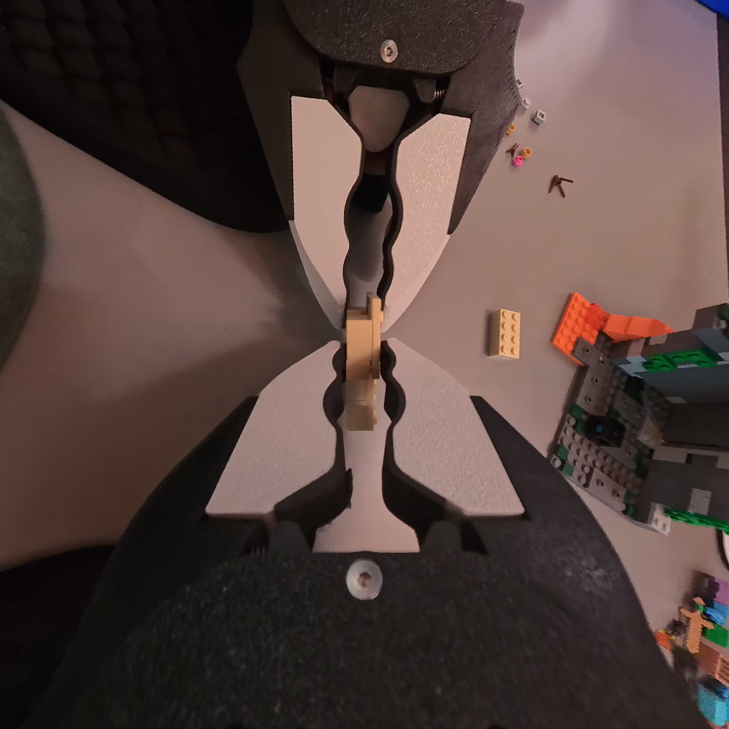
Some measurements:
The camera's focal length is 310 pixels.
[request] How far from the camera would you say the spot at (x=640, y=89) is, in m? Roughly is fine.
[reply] ~0.30 m
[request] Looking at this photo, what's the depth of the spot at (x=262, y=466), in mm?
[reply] ~72 mm
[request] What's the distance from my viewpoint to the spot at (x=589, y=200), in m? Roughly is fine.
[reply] ~0.26 m
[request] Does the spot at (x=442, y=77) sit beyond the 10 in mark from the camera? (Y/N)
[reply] N
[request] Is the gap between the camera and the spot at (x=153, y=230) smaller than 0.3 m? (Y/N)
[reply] Y
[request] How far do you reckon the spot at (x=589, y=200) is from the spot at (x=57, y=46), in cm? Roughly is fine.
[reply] ~36 cm
